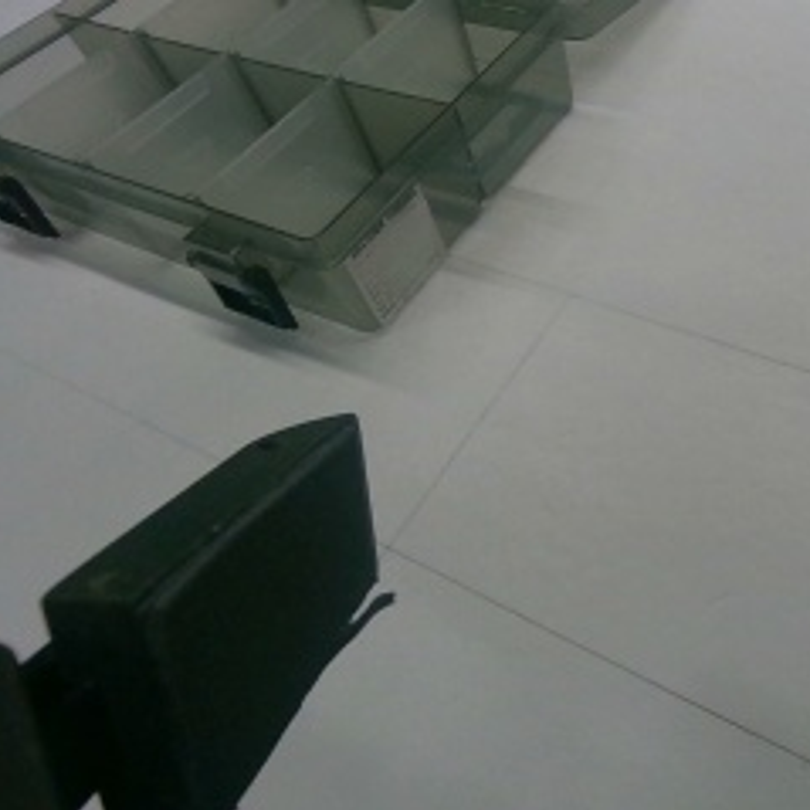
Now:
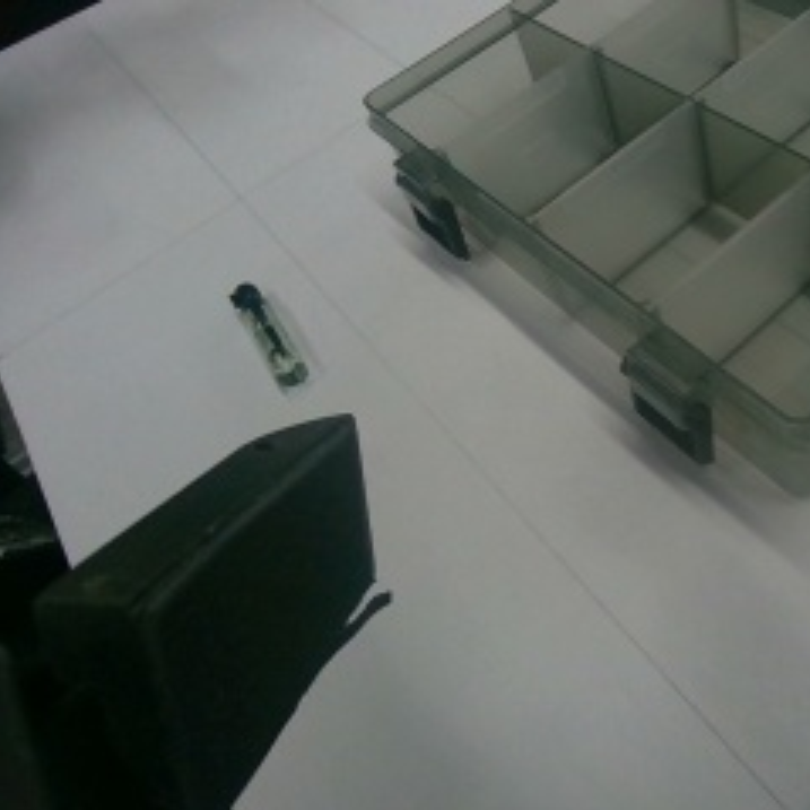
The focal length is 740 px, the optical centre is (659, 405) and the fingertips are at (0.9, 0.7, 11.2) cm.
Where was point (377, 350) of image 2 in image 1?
out of view
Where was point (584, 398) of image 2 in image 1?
[186, 317]
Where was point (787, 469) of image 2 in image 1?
[346, 305]
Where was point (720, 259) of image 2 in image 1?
[256, 149]
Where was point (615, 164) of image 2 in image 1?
[161, 107]
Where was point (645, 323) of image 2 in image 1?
[196, 215]
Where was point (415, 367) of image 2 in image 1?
[14, 336]
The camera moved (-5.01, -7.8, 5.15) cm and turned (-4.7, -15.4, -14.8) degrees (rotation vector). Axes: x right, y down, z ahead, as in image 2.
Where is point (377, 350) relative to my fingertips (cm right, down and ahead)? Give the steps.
Match in image 1: out of view, so can't triangulate
Depth ~ 24.1 cm
Right of the camera = (x - centre x) * depth / focal length = (377 - 659) * 24.1 / 740 = -9.2 cm
Down from the camera = (y - centre y) * depth / focal length = (350 - 405) * 24.1 / 740 = -1.8 cm
From the fingertips = (right, down, depth) - fingertips = (-9.2, -1.8, 24.1) - (0.9, 0.7, 11.2) = (-10.1, -2.5, 12.9) cm
Between the fingers? no
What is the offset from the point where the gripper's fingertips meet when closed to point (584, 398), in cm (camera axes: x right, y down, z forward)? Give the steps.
Match in image 1: (186, 317)
Lens distortion: small
Corrected for the turn = (186, 317) rotated by (4.7, 15.4, 14.8) degrees = (463, 186)
Disparity in y = 186 - 398 = -212 px
Pixels from centre = 186 - 405 = -219 px
Depth = (focal length * move down - pixels from centre * move ahead) / disparity = (740 * (-7.8) - (-219) * 5.15) / (-212) = (-5772 - (-1127.85)) / (-212) = -4644.15 / (-212) = 21.9 cm
Right of the camera = (x - centre x) * depth / focal length = (584 - 659) * 21.9 / 740 = -2.2 cm
Down from the camera = (y - centre y) * depth / focal length = (398 - 405) * 21.9 / 740 = -0.2 cm
From the fingertips = (right, down, depth) - fingertips = (-2.2, -0.2, 21.9) - (0.9, 0.7, 11.2) = (-3.1, -0.9, 10.7) cm
Between the fingers? no
